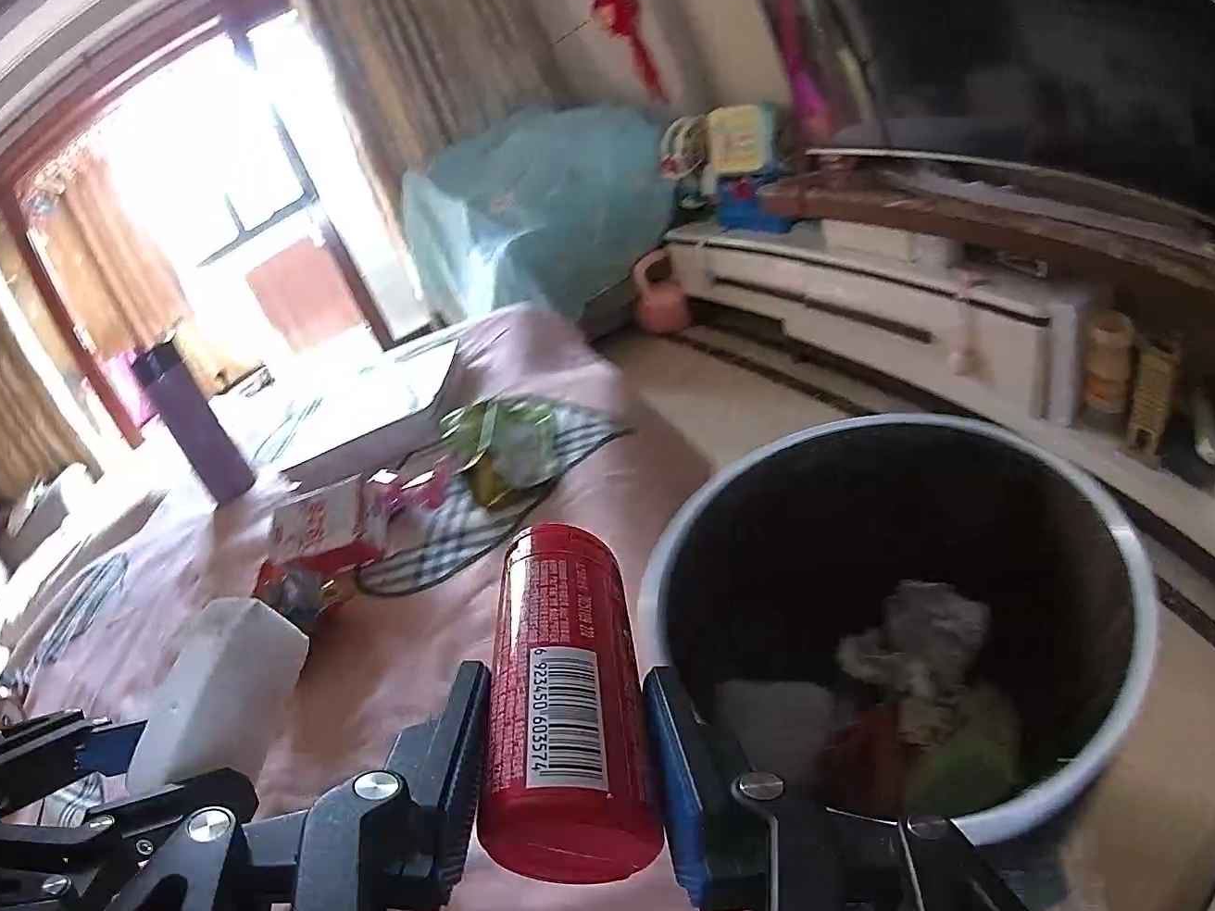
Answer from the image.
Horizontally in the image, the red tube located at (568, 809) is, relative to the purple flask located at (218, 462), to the right.
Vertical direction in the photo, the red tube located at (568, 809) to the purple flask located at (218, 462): up.
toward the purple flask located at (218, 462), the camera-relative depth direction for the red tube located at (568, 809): farther
